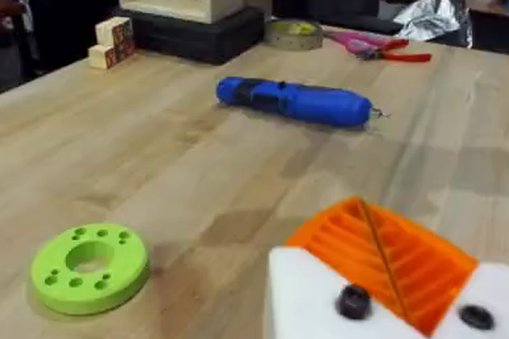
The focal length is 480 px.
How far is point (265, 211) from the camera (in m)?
0.466
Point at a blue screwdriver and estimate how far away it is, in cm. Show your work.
Position in the image: (293, 102)
Endpoints: (215, 90), (372, 113)
Apparent size = sqrt((372 - 215)^2 + (113 - 90)^2) = 159 px
Physical size ≈ 20.9 cm
Depth = focal length * physical size / apparent size = 480 * 20.9 / 159 = 63.1 cm
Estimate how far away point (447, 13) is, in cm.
152.2
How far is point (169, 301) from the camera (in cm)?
37.0
